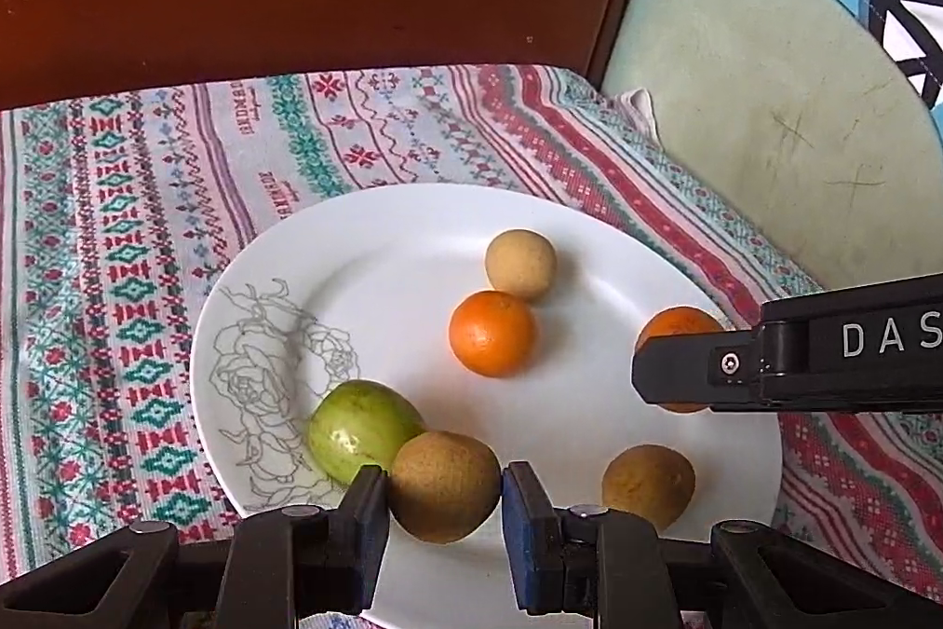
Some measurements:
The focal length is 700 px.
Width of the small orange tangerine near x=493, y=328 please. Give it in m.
0.029 metres.
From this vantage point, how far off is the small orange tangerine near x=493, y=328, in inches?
8.9 inches.
